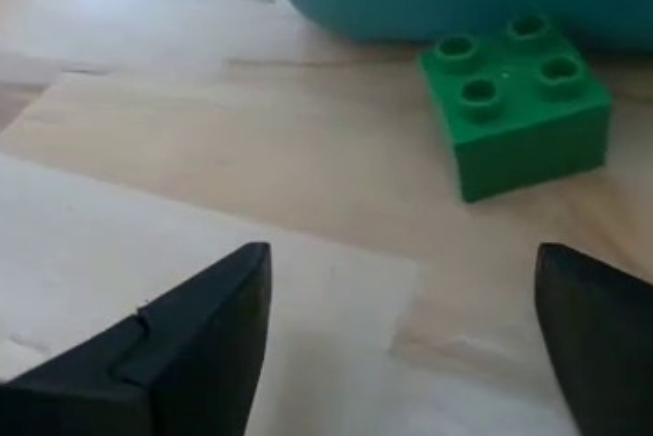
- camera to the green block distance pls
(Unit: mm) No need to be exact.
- about 126 mm
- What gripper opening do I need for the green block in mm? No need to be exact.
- about 33 mm
